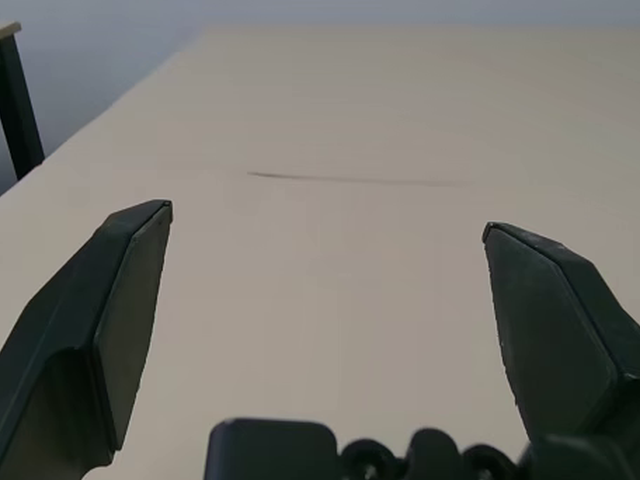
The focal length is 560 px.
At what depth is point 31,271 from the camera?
343 mm

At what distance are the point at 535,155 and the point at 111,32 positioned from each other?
1039mm

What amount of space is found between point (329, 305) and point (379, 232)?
7.8cm

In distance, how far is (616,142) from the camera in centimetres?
44.5

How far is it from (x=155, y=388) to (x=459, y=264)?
0.179 meters

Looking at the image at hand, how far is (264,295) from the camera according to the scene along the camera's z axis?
31.1 centimetres

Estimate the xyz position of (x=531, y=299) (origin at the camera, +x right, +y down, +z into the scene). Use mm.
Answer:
(38, 11, 102)

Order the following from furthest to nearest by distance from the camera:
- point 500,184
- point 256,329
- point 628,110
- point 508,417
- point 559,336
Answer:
1. point 628,110
2. point 500,184
3. point 256,329
4. point 508,417
5. point 559,336

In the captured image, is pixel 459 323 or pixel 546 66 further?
pixel 546 66

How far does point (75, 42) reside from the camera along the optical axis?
3.952 feet

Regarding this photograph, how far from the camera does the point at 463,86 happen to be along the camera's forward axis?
58.3 cm

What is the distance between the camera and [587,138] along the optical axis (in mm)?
454

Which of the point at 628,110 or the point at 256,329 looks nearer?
the point at 256,329

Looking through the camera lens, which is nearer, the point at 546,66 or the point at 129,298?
the point at 129,298

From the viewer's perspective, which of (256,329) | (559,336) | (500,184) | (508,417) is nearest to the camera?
(559,336)

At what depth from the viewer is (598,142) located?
44.7 centimetres

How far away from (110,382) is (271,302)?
22.2 centimetres

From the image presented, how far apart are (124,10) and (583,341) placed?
1248mm

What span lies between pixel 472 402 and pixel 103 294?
0.636ft

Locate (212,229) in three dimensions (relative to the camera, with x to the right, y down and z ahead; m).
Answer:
(-0.073, -0.008, 0.373)

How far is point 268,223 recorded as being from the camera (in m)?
0.376

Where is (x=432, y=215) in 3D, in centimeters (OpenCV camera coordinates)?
(7.5, -1.7, 37.1)

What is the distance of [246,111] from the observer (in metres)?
0.568
